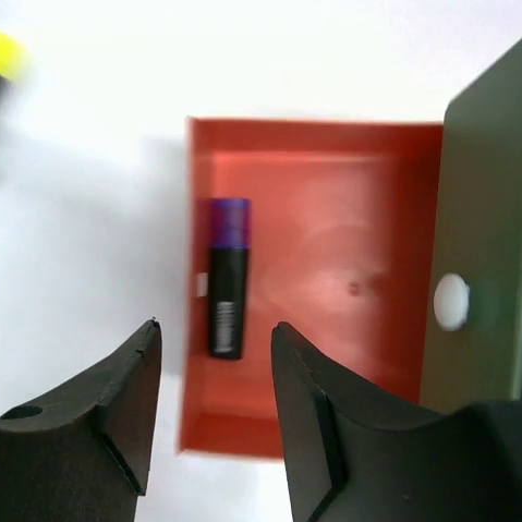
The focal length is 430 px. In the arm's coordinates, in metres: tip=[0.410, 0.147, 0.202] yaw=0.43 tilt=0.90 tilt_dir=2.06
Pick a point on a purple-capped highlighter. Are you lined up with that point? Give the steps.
Purple-capped highlighter: at (230, 218)
Going straight down, the gripper lands at: (234, 308)
Offset right in the picture ≈ -0.002 m
Offset up in the picture ≈ 0.058 m
Picture right, in the arm's axes = (cos(yaw), sin(yaw)) = (cos(0.43), sin(0.43)) = (0.909, 0.417)
Picture up, in the arm's axes = (-sin(yaw), cos(yaw)) = (-0.417, 0.909)
Move = offset right × picture right + offset up × picture up = -0.002 × (0.909, 0.417) + 0.058 × (-0.417, 0.909) = (-0.026, 0.052) m
Goal = tip + move = (0.410, 0.147) + (-0.026, 0.052) = (0.384, 0.199) m
Length of the move = √((-0.026)² + 0.052²) = 0.058 m
Lined up (within 0.02 m)? 0.058 ≥ 0.02, so no
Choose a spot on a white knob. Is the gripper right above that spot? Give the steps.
White knob: at (450, 302)
Going straight down, the gripper lands at: (234, 308)
Offset right in the picture ≈ 0.089 m
Offset up in the picture ≈ 0.009 m
Picture right, in the arm's axes = (cos(yaw), sin(yaw)) = (cos(0.43), sin(0.43)) = (0.909, 0.417)
Picture up, in the arm's axes = (-sin(yaw), cos(yaw)) = (-0.417, 0.909)
Move = offset right × picture right + offset up × picture up = 0.089 × (0.909, 0.417) + 0.009 × (-0.417, 0.909) = (0.077, 0.045) m
Goal = tip + move = (0.410, 0.147) + (0.077, 0.045) = (0.487, 0.192) m
Length of the move = √(0.077² + 0.045²) = 0.089 m
Lined up (within 0.02 m)? 0.089 ≥ 0.02, so no
